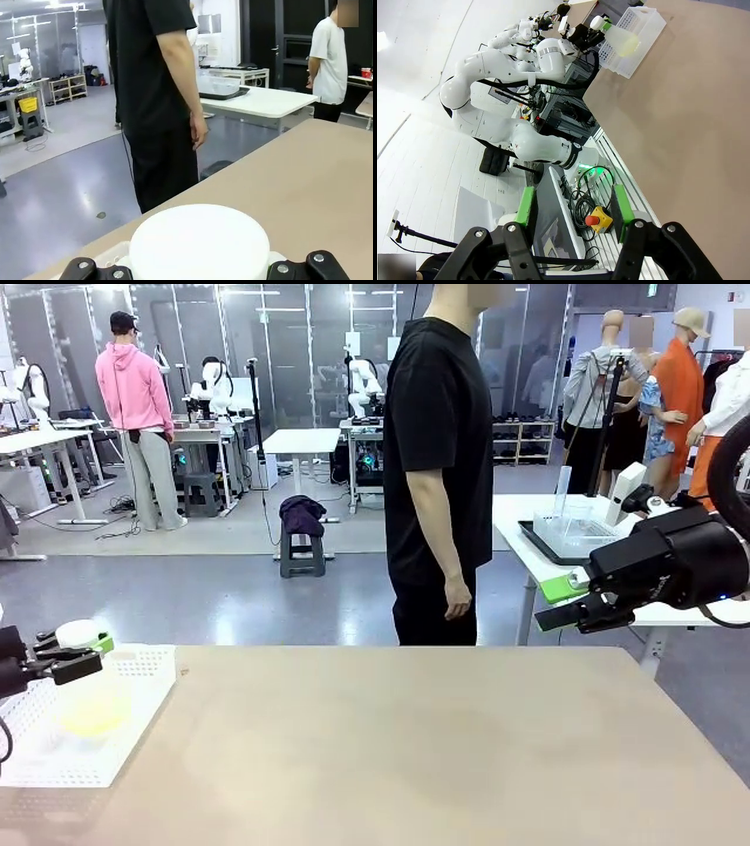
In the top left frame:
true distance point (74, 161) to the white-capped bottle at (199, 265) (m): 3.01
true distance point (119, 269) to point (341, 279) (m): 0.09
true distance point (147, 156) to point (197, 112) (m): 0.26
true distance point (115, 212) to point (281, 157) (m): 1.57
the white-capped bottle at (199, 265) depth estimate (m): 0.08
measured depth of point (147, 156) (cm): 103
